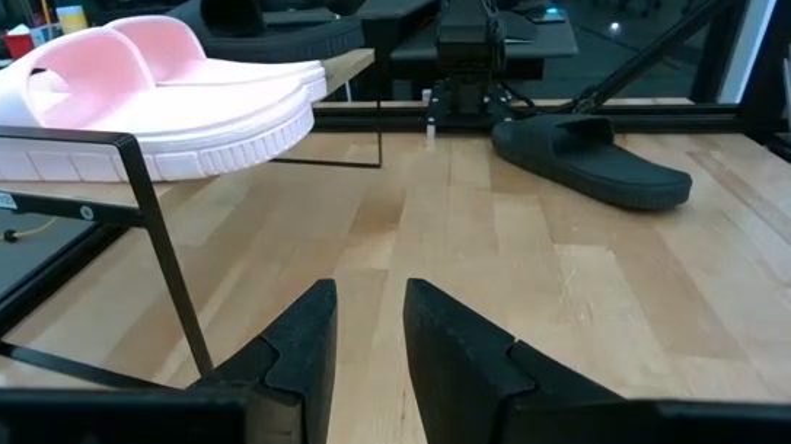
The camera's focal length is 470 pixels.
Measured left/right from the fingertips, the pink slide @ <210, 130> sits 3 inches to the left.
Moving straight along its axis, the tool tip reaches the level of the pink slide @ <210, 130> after 5 inches.
